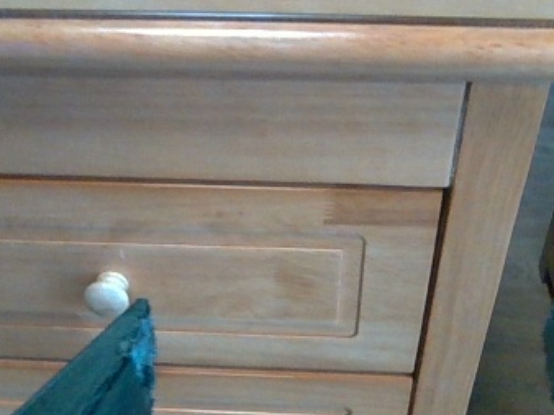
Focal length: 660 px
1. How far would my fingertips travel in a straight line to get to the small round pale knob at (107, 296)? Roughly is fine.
The gap is 30 cm.
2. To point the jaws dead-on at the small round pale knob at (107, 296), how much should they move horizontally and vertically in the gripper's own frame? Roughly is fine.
It's 11 cm to the left and 18 cm down in the gripper's frame.
